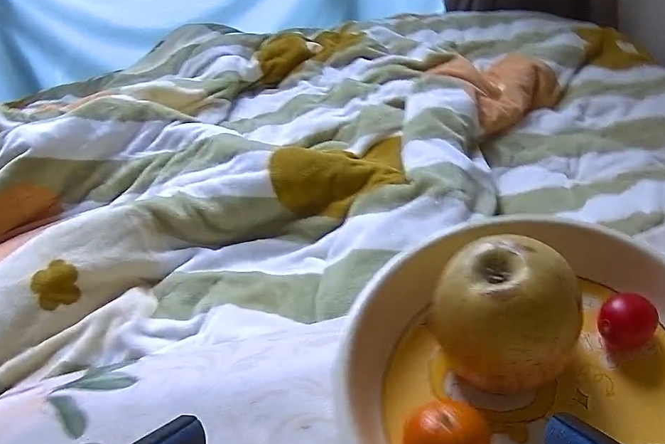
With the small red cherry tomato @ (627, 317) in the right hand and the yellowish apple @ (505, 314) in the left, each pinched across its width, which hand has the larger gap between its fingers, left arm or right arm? left arm
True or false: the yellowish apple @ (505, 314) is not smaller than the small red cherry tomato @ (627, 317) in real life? true
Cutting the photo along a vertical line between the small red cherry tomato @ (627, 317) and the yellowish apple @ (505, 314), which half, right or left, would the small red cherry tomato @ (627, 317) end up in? right
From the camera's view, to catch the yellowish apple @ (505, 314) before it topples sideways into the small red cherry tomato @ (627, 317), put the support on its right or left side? right
